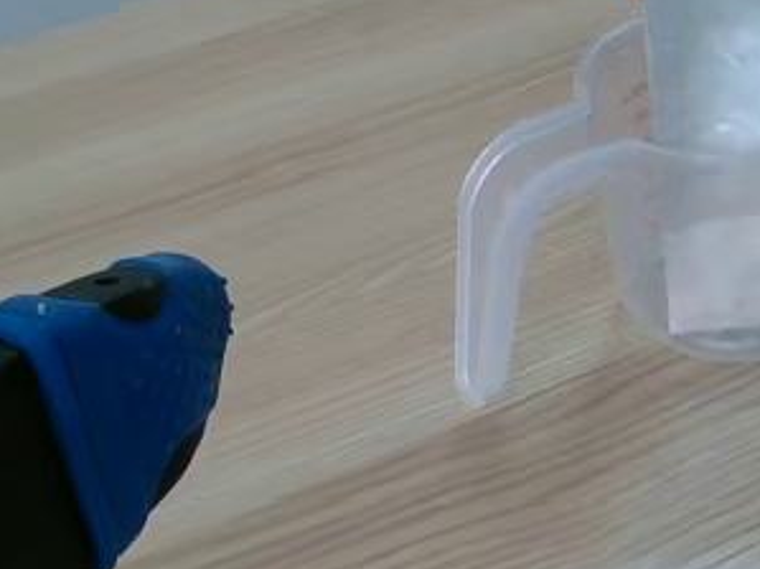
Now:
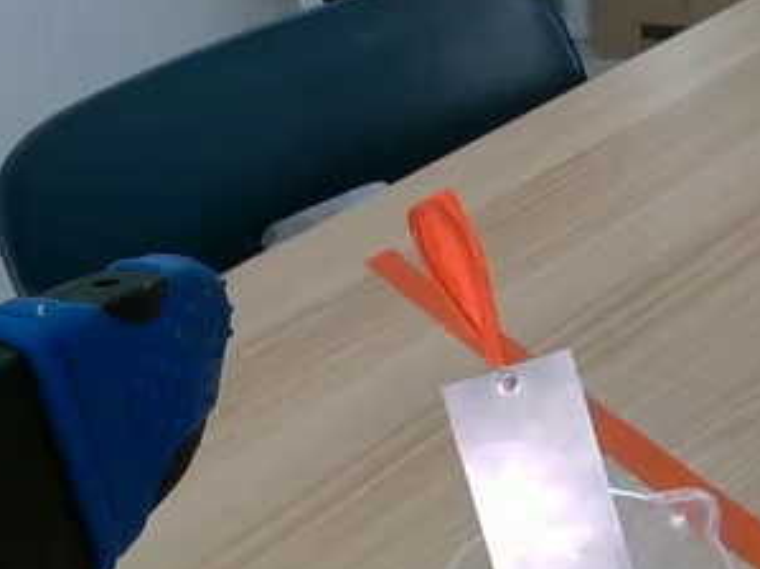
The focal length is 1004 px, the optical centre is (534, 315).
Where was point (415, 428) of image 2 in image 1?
[574, 52]
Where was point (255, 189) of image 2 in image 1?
out of view
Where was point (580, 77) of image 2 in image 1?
out of view
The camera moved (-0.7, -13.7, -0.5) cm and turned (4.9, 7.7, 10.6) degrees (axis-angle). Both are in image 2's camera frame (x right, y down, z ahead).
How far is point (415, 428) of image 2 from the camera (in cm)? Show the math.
Match in image 1: (574, 52)
Lens distortion: small
Corrected for the turn = (574, 52) rotated by (-4.9, -7.7, -10.6) degrees = (399, 150)
Shift in y = 150 − 428 = -278 px
Pixels from centre = 150 − 315 = -165 px
Depth = (focal length × move down − pixels from centre × move ahead) / shift = (1004 × (-13.7) − (-165) × (-0.5)) / (-278) = (-13754.8 − 82.5) / (-278) = -13837.3 / (-278) = 49.8 cm
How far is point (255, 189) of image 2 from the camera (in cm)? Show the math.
Match in image 1: out of view, so can't triangulate
Depth ≈ 74.6 cm
